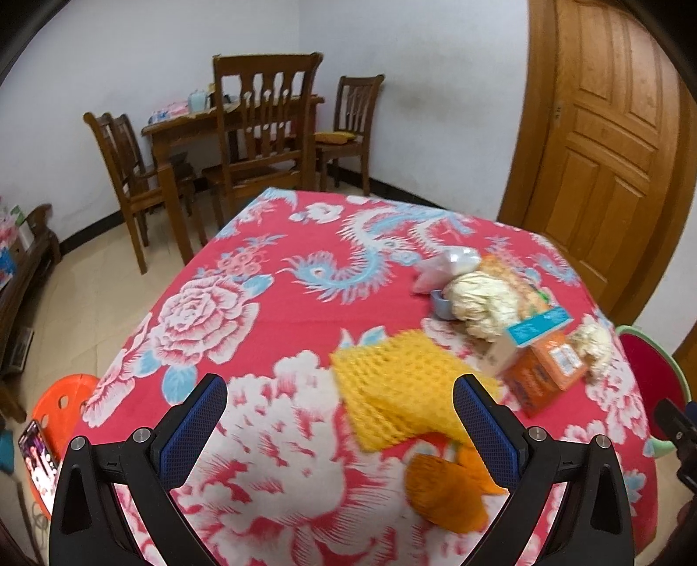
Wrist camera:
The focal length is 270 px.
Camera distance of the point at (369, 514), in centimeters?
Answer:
~11.3 centimeters
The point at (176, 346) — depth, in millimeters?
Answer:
~197 millimeters
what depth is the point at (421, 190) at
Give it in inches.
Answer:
~64.4 inches
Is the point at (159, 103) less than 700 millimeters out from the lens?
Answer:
Nope
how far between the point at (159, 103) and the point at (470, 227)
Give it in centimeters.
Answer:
~230.8 centimeters
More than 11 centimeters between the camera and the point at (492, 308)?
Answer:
Yep
